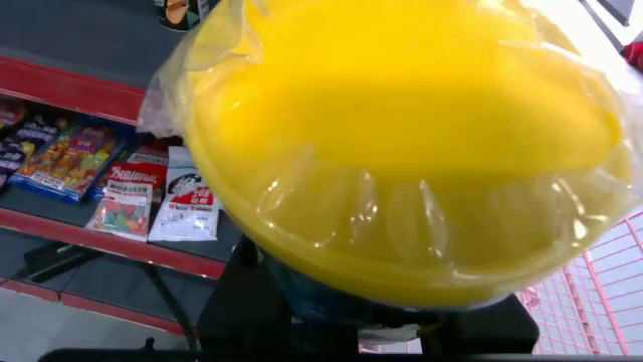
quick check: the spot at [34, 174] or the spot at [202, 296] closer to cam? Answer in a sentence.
Looking at the spot at [34, 174] and the spot at [202, 296], the camera sits closer to the spot at [34, 174].
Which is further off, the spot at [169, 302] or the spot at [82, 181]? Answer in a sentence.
Measured from the camera, the farther of the spot at [169, 302] and the spot at [82, 181] is the spot at [169, 302].
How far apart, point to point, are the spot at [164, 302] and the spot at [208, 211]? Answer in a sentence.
The segment joining the spot at [164, 302] and the spot at [208, 211] has a length of 474 millimetres.
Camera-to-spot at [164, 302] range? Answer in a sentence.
The scene depth at the spot at [164, 302] is 994 millimetres.
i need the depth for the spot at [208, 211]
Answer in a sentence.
The depth of the spot at [208, 211] is 707 millimetres.
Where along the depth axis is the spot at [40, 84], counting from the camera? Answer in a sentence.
The scene depth at the spot at [40, 84] is 357 millimetres.
